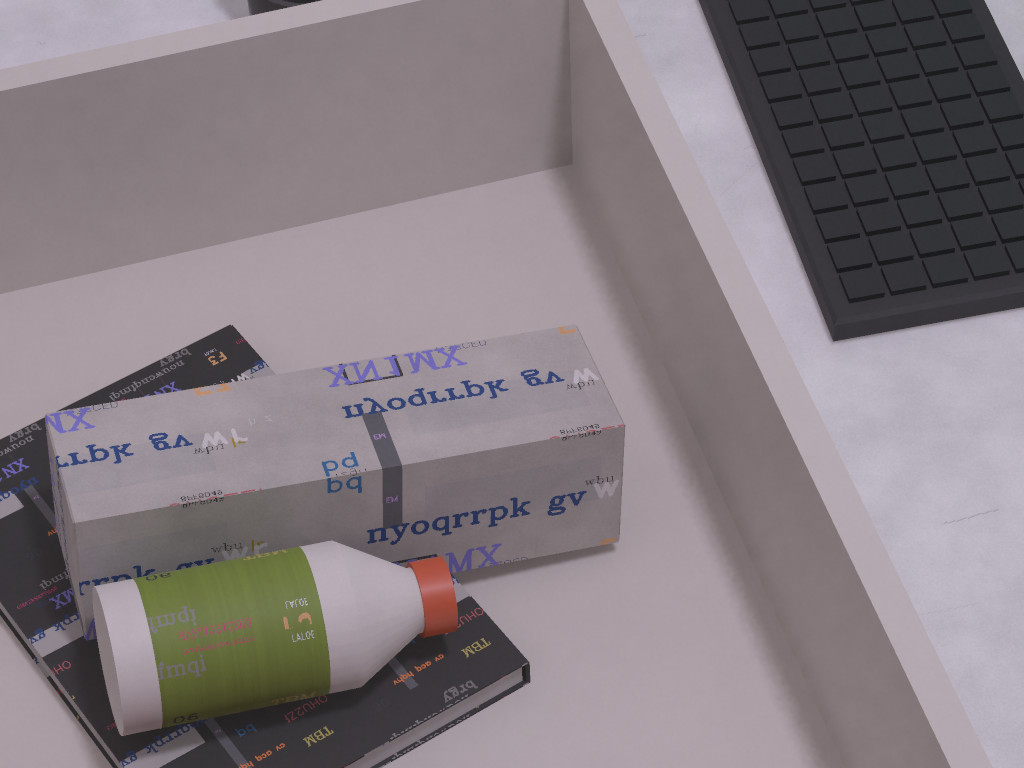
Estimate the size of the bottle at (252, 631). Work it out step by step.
Physical size ≈ 13.8 cm
Opposite edges: (101, 662), (454, 591)
Apparent size = √((454 - 101)² + (662 - 591)²) = 360 px
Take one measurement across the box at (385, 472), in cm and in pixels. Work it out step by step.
Physical size ≈ 22.9 cm
Opposite edges: (57, 528), (624, 432)
Apparent size = √((624 - 57)² + (528 - 432)²) = 575 px
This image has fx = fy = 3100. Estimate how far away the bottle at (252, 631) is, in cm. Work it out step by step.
Distance from the camera = focal length × physical size / apparent size = 3100 × 13.8 / 360 = 118.8 cm
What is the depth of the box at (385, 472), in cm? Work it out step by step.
Distance from the camera = focal length × physical size / apparent size = 3100 × 22.9 / 575 = 123.5 cm
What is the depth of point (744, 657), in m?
1.24
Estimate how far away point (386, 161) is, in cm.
140.2
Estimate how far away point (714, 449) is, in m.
1.29
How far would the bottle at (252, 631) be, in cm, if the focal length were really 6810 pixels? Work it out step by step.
Distance from the camera = focal length × physical size / apparent size = 6810 × 13.8 / 360 = 261.1 cm
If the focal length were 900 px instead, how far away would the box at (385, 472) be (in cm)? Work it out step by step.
Distance from the camera = focal length × physical size / apparent size = 900 × 22.9 / 575 = 35.8 cm
